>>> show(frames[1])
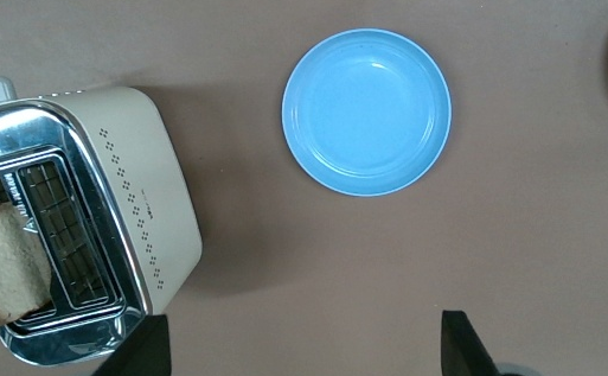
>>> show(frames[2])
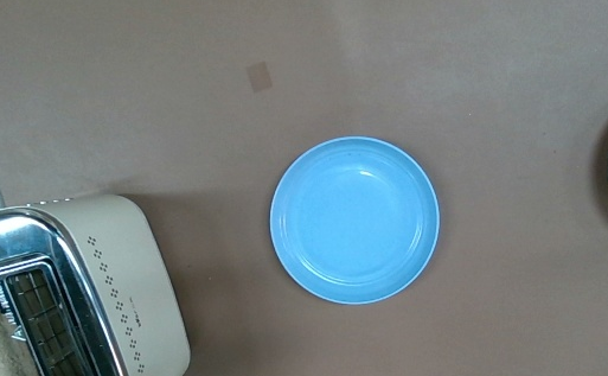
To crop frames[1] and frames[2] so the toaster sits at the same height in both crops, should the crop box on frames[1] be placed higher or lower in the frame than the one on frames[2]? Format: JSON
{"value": "higher"}
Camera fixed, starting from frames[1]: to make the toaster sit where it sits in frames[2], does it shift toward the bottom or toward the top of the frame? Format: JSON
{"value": "toward the bottom"}
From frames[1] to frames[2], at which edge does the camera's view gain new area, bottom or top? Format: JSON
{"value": "top"}
